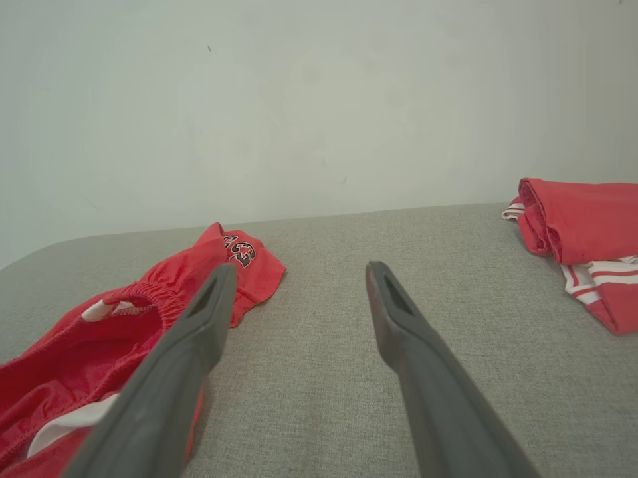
Operator: Taking 76 cm as the threshold, is the point at (531, 148) beyond it from the camera? Write 1 for yes and 0 for no.
Robot: 0
Operator: does the camera sit more than 40 cm from the point at (325, 23)
Write 1 for yes and 0 for no.
Robot: 1
Operator: Depth reading at the point at (626, 441)?
Robot: 14.5 cm
Operator: Please report the distance between the lens and the point at (2, 65).
Robot: 61.6 cm
Operator: whats closer to the camera the point at (100, 22) or the point at (305, 301)
Robot: the point at (305, 301)
Operator: distance camera the point at (155, 368)
Robot: 6.9 cm
